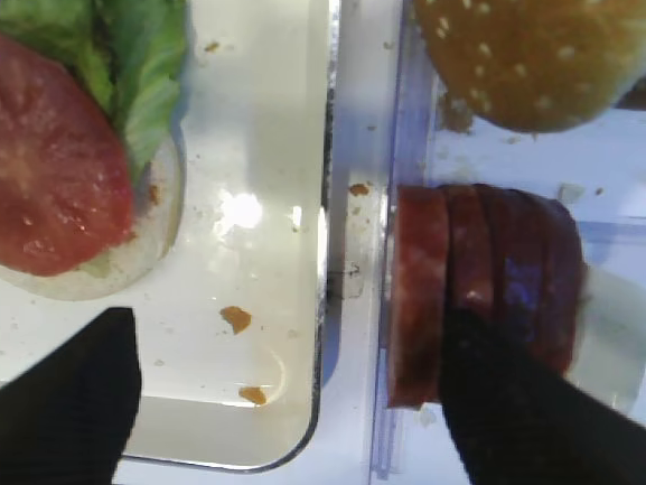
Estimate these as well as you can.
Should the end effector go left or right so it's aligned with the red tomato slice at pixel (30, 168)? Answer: left
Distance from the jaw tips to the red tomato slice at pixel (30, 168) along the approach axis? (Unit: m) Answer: 0.059
